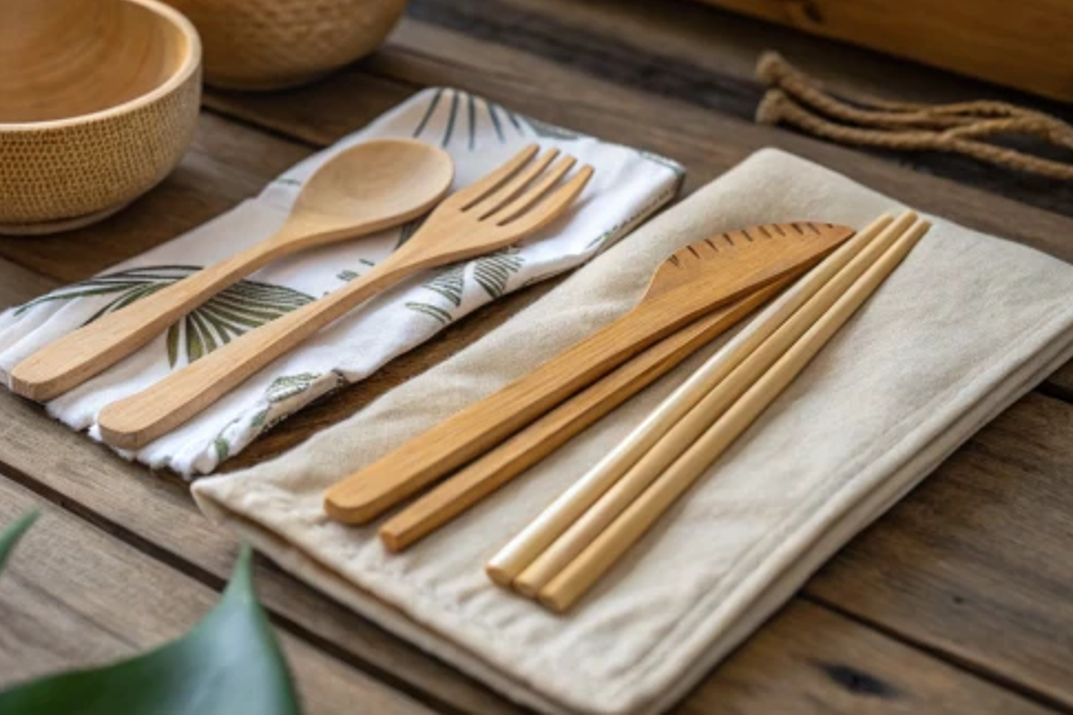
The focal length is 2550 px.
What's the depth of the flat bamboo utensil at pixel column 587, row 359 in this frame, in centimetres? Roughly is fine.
73 centimetres
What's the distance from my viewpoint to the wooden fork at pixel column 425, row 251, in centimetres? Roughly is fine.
79 centimetres
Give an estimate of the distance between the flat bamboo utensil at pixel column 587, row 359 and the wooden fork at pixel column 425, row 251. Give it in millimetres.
81 millimetres
